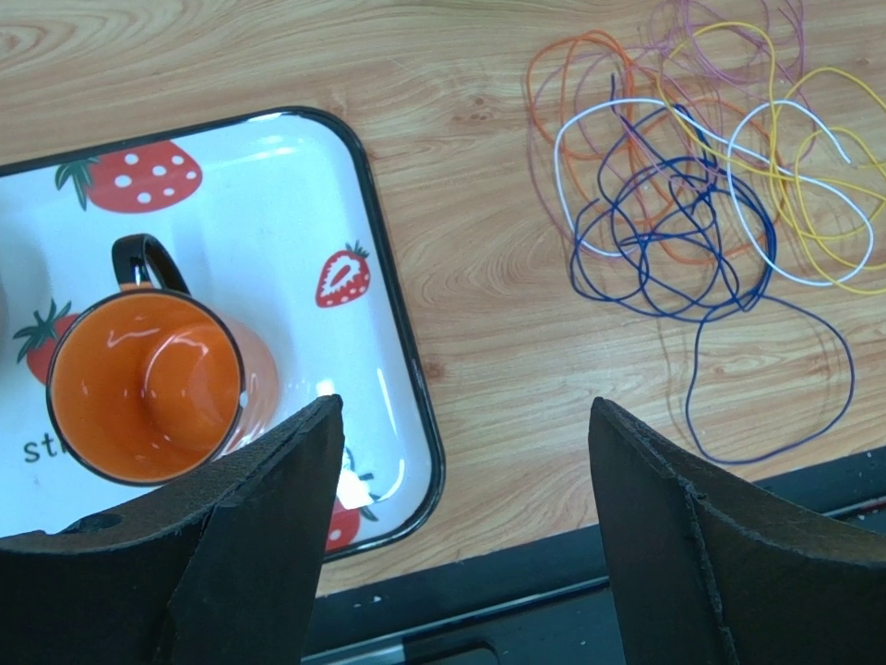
How much do the fingers need to go left or right to get in line with the orange mug at (162,381)? I need it in millimeters.
=> left by 177
Give me the side offset to the strawberry-print tray at (245,187), measured from the fingertips. I need it in millimeters.
=> left by 138
Would moving the gripper 100 millimeters in its pointing direction leave it still before the strawberry-print tray at (245,187)?
=> yes
From the fingertips, how far forward (along the gripper axis) is the orange mug at (162,381)? I need it in millimeters.
=> 118
